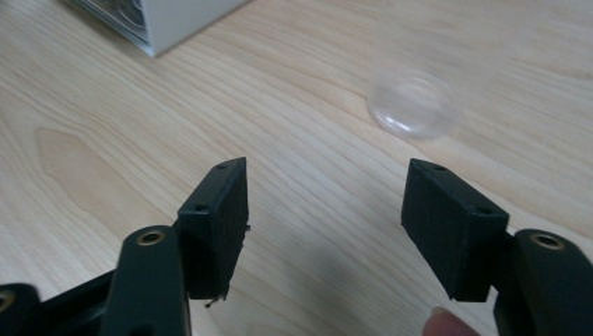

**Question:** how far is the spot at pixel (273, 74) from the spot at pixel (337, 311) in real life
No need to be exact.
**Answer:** 5 inches

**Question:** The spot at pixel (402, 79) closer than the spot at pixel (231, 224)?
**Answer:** No

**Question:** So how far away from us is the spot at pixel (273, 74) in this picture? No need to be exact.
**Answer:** 7 inches

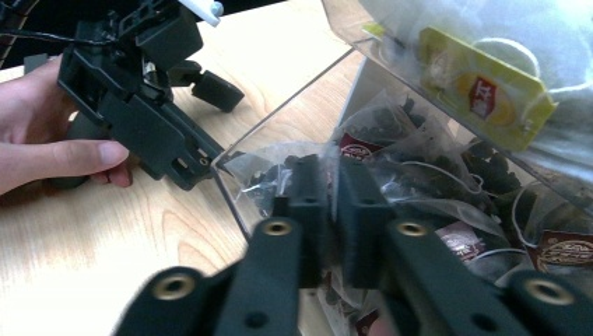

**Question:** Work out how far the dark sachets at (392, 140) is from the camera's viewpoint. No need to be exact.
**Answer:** 5 inches

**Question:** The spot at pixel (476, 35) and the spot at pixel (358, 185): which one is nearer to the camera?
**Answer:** The spot at pixel (476, 35)

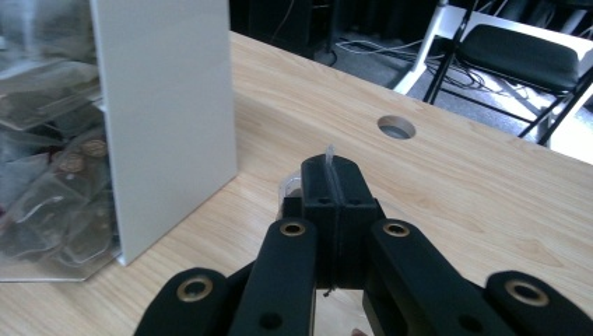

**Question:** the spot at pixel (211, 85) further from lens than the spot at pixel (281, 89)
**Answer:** No

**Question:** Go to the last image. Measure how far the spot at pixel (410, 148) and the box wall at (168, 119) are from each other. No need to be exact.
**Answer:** 11 inches

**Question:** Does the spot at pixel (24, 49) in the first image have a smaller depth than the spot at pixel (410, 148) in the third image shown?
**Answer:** Yes

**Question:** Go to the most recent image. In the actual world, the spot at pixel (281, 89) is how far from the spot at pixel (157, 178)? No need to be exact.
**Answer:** 10 inches

